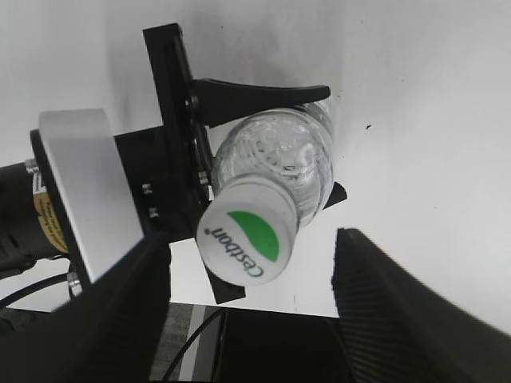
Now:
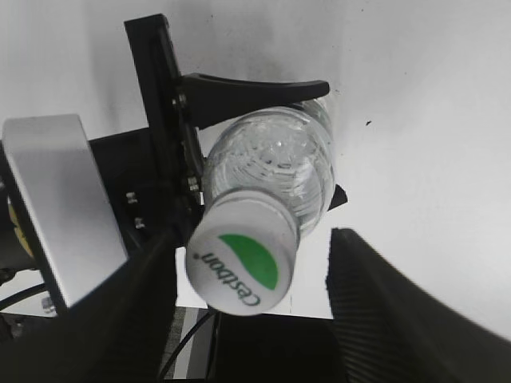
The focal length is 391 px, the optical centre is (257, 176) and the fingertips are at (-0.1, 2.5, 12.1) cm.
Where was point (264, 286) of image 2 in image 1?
[267, 259]
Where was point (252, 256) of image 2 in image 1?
[256, 231]
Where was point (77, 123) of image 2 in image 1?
[102, 117]
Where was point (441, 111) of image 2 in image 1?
[438, 114]
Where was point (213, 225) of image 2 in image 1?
[222, 203]
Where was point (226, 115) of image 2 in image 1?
[234, 115]
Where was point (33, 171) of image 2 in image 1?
[65, 157]
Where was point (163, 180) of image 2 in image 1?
[175, 174]
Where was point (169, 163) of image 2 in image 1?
[181, 159]
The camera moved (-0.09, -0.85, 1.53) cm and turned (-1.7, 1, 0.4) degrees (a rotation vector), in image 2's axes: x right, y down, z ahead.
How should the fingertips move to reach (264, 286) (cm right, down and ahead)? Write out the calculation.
Same point in image 1: (267, 259)
Lens distortion: small
Corrected for the turn = (267, 259) rotated by (1.7, -1, -0.4) degrees = (261, 247)
Shift in y = 247 - 286 = -39 px
Pixels from centre = 247 - 176 = 71 px
Depth = (focal length * move down - pixels from centre * move ahead) / shift = (391 * (-0.85) - 71 * 1.53) / (-39) = (-332.35 - 108.63) / (-39) = -440.98 / (-39) = 11.3 cm
Right of the camera = (x - centre x) * depth / focal length = (264 - 257) * 11.3 / 391 = 0.2 cm
Down from the camera = (y - centre y) * depth / focal length = (286 - 176) * 11.3 / 391 = 3.2 cm
Offset = (right, down, depth) - fingertips = (0.2, 3.2, 11.3) - (-0.1, 2.5, 12.1) = (0.3, 0.7, -0.8) cm
If I closed now, would that point be between the fingertips? yes
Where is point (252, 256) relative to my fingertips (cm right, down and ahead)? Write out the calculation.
Same point in image 1: (256, 231)
Lens distortion: small
Corrected for the turn = (256, 231) rotated by (1.7, -1, -0.4) degrees = (250, 219)
Shift in y = 219 - 256 = -37 px
Pixels from centre = 219 - 176 = 43 px
Depth = (focal length * move down - pixels from centre * move ahead) / shift = (391 * (-0.85) - 43 * 1.53) / (-37) = (-332.35 - 65.79) / (-37) = -398.14 / (-37) = 10.8 cm
Right of the camera = (x - centre x) * depth / focal length = (252 - 257) * 10.8 / 391 = -0.1 cm
Down from the camera = (y - centre y) * depth / focal length = (256 - 176) * 10.8 / 391 = 2.2 cm
Offset = (right, down, depth) - fingertips = (-0.1, 2.2, 10.8) - (-0.1, 2.5, 12.1) = (0.0, -0.3, -1.3) cm
If I closed now, would that point be between the fingertips? yes
